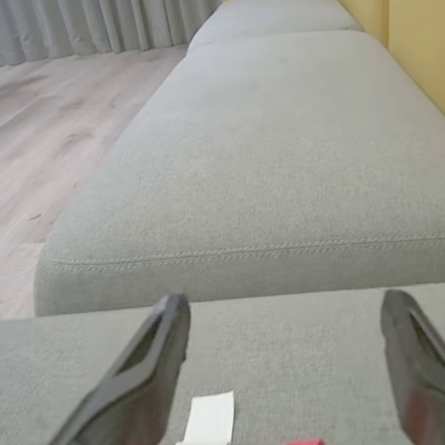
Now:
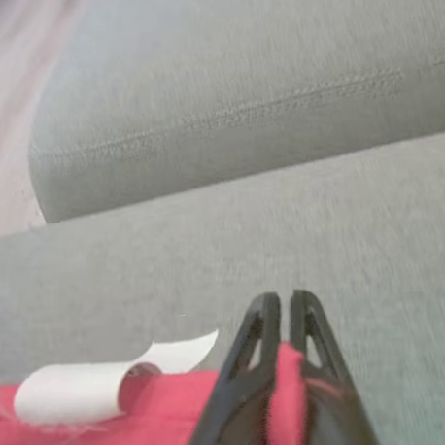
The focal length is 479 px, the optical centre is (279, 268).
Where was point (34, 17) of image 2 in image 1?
[34, 148]
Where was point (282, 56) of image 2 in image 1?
[263, 219]
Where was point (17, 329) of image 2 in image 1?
[43, 382]
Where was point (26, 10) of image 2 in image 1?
[28, 140]
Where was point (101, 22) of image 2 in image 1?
[122, 171]
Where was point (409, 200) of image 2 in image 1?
[346, 325]
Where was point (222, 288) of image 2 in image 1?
[211, 366]
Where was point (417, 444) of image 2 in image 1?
out of view
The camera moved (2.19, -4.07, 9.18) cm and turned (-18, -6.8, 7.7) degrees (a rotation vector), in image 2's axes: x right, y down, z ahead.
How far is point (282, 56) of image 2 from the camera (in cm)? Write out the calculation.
In image 1: (263, 219)
Lens distortion: small
Without the rotation = (263, 219) rotated by (18, 6.8, -7.7) degrees = (304, 55)
Disparity in x = 304 - 282 = 22 px
Pixels from centre = 304 - 279 = 25 px
Depth = (focal length × move right - pixels from centre × move ahead) / disparity = (479 × 2.19 - 25 × 9.18) / 22 = (1049.01 - 229.5) / 22 = 819.51 / 22 = 37.3 cm
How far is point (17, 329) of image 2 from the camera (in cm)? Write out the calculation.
In image 1: (43, 382)
Lens distortion: small
Without the rotation = (43, 382) rotated by (18, 6.8, -7.7) degrees = (122, 252)
Disparity in x = 122 - 17 = 105 px
Pixels from centre = 122 - 279 = -157 px
Depth = (focal length × move right - pixels from centre × move ahead) / disparity = (479 × 2.19 - (-157) × 9.18) / 105 = (1049.01 - (-1441.26)) / 105 = 2490.27 / 105 = 23.7 cm
